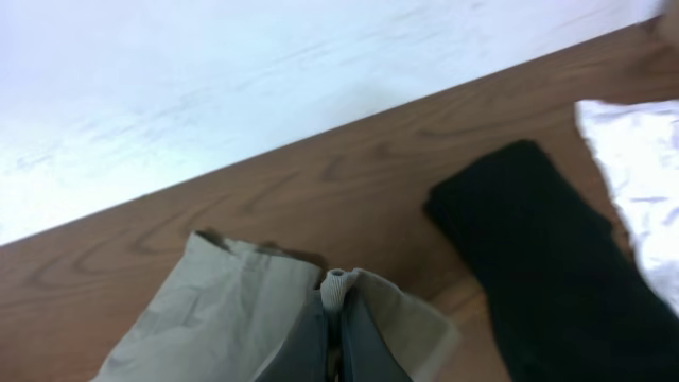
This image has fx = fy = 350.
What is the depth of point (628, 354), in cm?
29.0
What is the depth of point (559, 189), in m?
0.414
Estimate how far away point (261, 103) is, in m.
0.512
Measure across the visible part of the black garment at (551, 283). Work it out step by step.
Actual span: about 15.0 cm
Endpoints: (491, 315), (619, 249)
Span in pixels = sqrt((619 - 491)^2 + (315 - 249)^2) = 144 px
